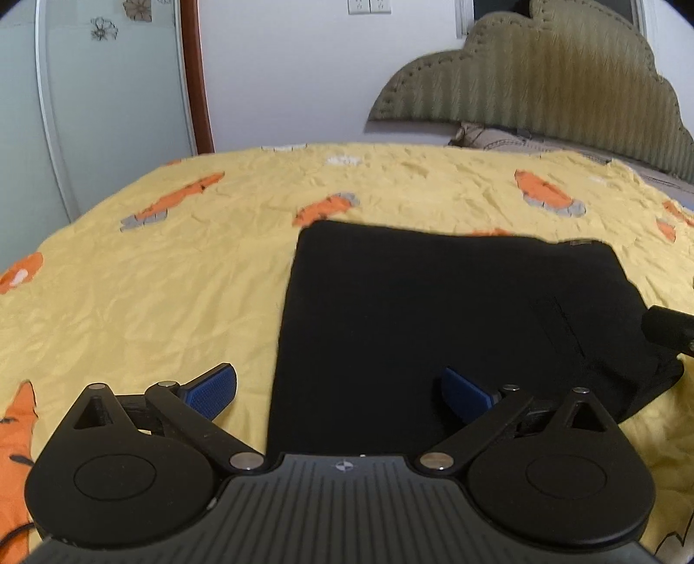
what depth is the pants near (433,321) at
[mm]
approximately 182mm

How far into the scene is the bed near (152,286), counting from the camera? [mm]
approximately 247mm

I'd like the distance from the camera to the spot at (318,77). [mm]
approximately 1109mm

Estimate how far from the lens the spot at (95,128) is. [mm]
approximately 605mm

